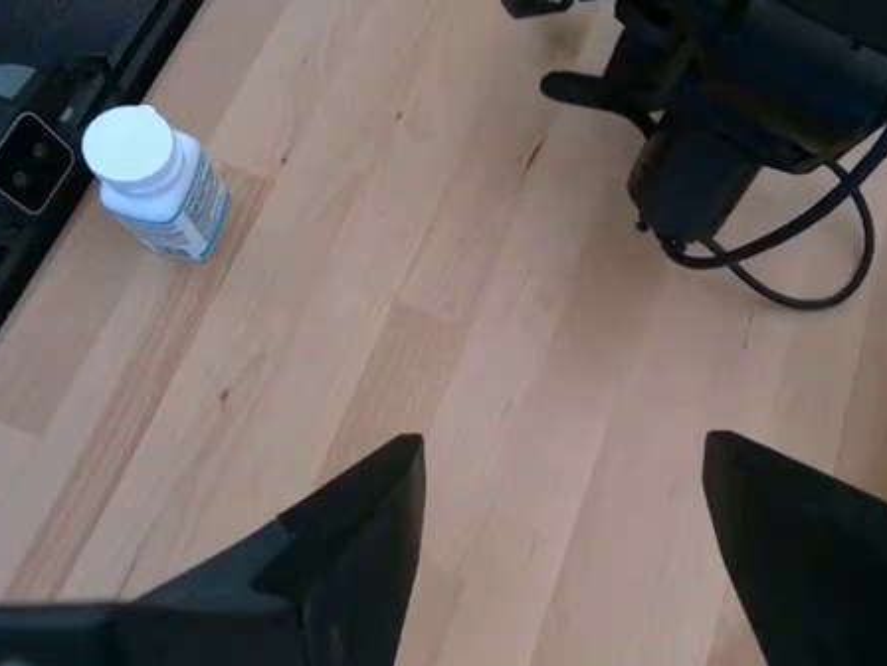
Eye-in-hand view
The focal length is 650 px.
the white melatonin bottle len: 83 millimetres
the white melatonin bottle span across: 54 millimetres
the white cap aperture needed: 40 millimetres
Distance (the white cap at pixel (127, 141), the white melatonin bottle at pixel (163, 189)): 25 millimetres
